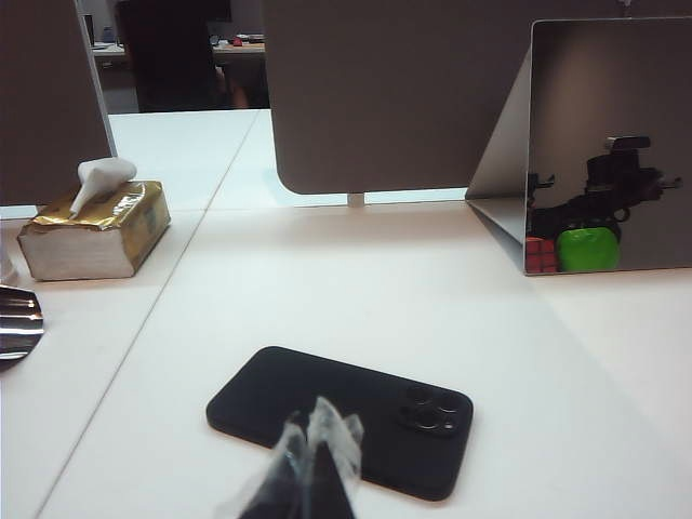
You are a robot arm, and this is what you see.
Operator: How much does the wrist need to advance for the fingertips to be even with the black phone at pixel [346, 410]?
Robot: 0.163 m ahead.
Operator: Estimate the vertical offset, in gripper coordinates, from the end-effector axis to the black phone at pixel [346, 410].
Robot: Move the gripper 0.156 m down.
